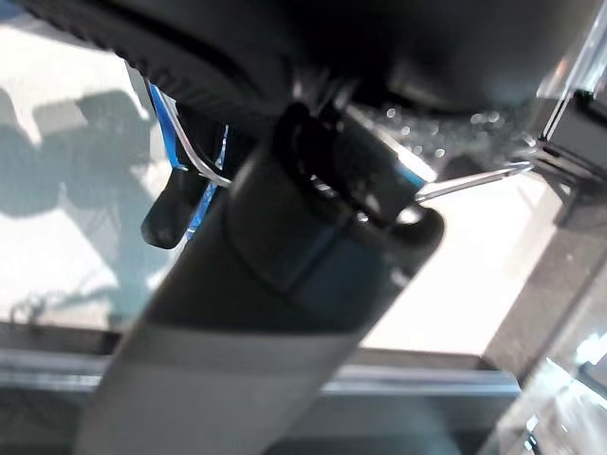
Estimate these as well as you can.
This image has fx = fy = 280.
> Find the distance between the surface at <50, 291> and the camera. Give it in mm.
491 millimeters.
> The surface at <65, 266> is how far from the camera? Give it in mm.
484 millimeters.
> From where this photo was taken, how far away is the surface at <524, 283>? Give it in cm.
80.0 centimeters.
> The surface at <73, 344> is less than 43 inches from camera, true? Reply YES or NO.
YES.
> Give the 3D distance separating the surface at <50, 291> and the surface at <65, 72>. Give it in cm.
36.0 centimeters.
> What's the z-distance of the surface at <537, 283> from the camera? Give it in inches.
30.4 inches.
